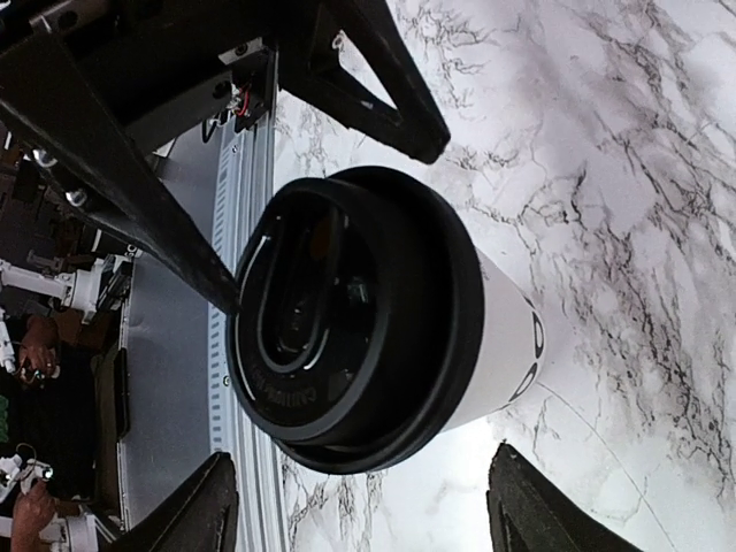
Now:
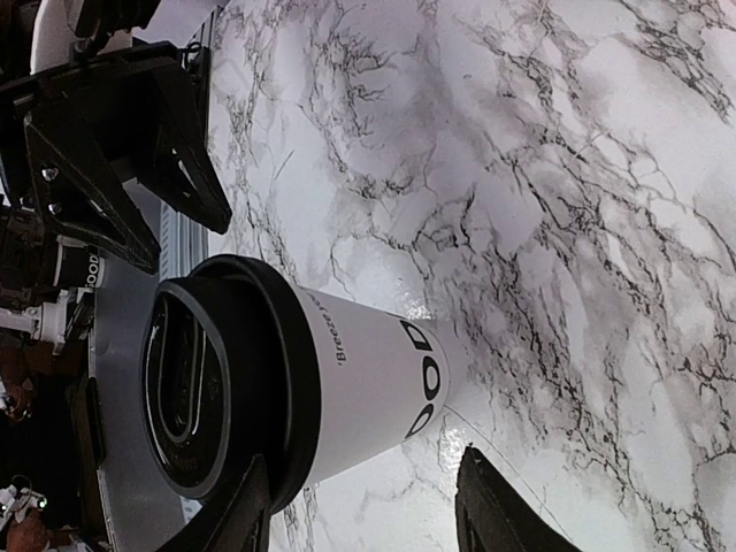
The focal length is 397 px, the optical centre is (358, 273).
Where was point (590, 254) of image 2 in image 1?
[702, 238]
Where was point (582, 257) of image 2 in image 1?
[694, 240]
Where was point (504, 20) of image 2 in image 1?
[608, 8]
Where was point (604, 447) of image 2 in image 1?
[709, 435]
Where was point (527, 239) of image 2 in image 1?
[640, 219]
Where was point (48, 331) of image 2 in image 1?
[80, 299]
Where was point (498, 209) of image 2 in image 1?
[611, 188]
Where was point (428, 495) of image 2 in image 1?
hidden
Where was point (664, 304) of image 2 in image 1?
out of view
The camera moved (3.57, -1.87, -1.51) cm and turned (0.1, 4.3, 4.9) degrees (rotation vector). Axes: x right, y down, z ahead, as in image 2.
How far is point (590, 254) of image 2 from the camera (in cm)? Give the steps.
In image 1: (702, 238)
Lens distortion: too large to triangulate
Depth by eye ≈ 15.1 cm
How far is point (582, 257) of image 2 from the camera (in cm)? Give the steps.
In image 1: (694, 240)
Lens distortion: too large to triangulate
Depth by eye ≈ 15.3 cm
